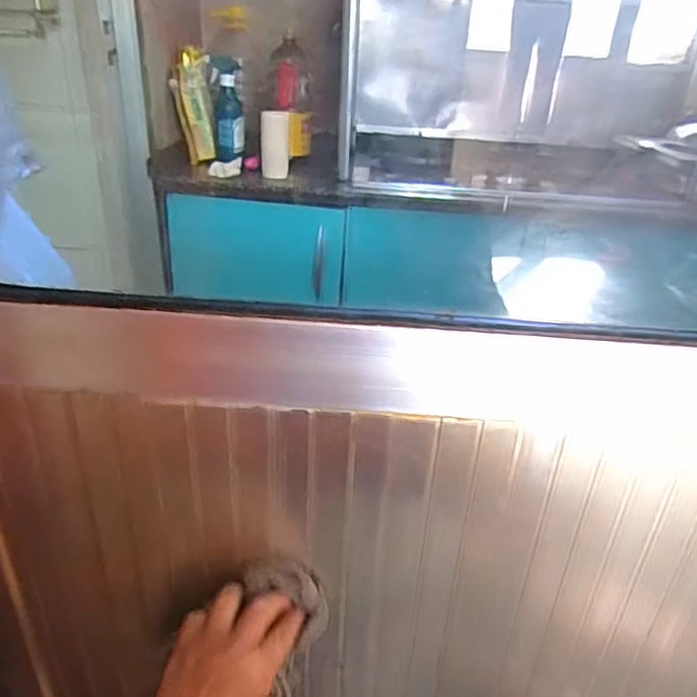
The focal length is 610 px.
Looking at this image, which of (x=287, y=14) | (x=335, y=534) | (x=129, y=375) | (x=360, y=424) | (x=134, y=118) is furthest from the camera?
(x=287, y=14)

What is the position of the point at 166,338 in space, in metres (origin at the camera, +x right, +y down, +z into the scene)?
(-0.277, -0.013, 0.933)

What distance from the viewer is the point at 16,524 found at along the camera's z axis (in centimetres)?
46.7

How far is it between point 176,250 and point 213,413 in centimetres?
111.0

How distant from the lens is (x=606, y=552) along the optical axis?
46.0 centimetres

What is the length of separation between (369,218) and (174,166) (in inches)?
17.67

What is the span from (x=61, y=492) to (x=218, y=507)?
120 millimetres

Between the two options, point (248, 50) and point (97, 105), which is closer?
point (97, 105)

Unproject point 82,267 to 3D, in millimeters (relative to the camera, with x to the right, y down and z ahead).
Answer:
(-641, -190, 1501)

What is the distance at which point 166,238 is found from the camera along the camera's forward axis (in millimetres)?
1443

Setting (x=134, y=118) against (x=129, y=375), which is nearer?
(x=129, y=375)

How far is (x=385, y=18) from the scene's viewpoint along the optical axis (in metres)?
1.627

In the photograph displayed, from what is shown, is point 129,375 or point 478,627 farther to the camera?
point 129,375

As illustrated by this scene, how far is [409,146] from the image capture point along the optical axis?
1565mm

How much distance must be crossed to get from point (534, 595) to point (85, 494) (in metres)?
0.365

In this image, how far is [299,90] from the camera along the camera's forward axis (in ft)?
4.930

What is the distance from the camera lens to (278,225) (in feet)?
4.580

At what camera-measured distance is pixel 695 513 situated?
0.440 meters

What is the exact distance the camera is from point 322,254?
1412 mm

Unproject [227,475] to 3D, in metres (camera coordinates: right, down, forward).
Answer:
(-0.089, 0.094, 0.443)

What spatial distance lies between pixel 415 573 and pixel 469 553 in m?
0.047

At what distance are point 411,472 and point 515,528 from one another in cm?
9.6

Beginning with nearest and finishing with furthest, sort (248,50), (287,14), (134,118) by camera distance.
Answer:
(134,118), (248,50), (287,14)
